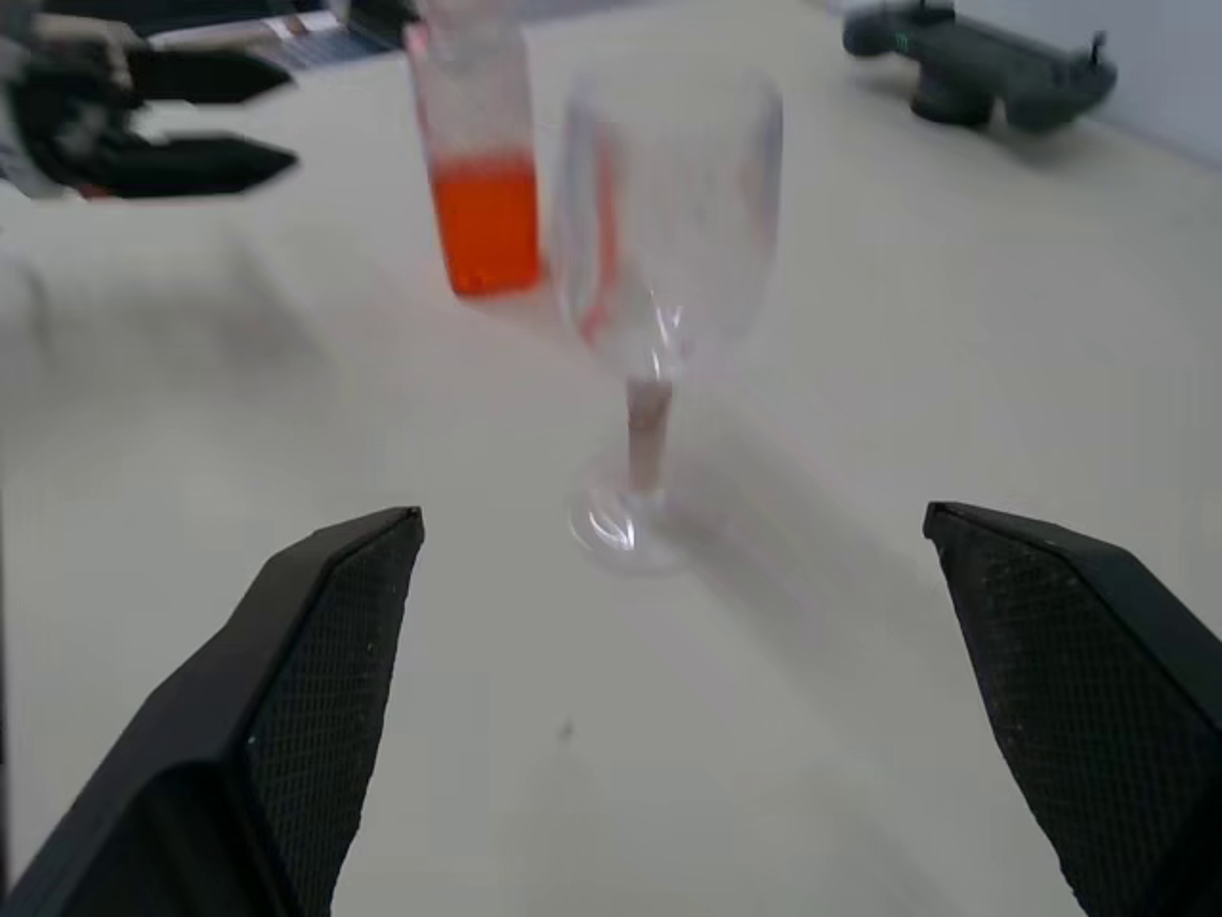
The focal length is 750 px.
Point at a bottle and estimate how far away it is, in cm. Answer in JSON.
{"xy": [468, 46], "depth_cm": 36.3}
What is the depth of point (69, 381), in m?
0.379
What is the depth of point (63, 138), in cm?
32.5
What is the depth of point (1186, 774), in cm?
6.0
